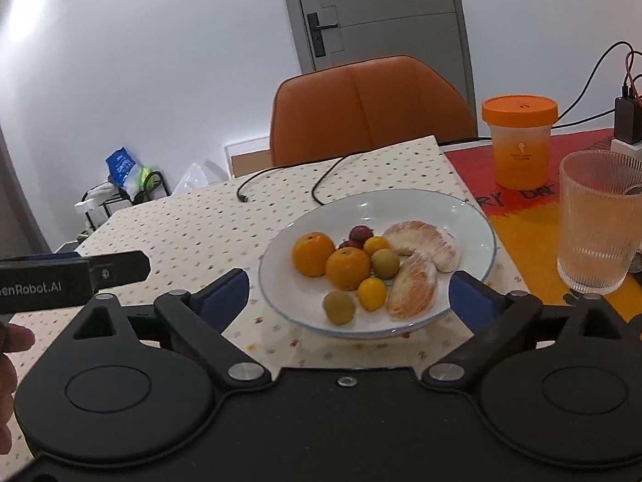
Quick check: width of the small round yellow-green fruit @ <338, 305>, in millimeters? 23mm
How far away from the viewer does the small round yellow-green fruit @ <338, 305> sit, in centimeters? 24.8cm
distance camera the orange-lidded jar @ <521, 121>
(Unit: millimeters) 348mm
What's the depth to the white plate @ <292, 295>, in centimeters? 28.1cm
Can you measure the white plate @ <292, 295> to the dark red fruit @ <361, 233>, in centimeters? 9.1cm
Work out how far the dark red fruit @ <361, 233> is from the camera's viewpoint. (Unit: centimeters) 32.8cm
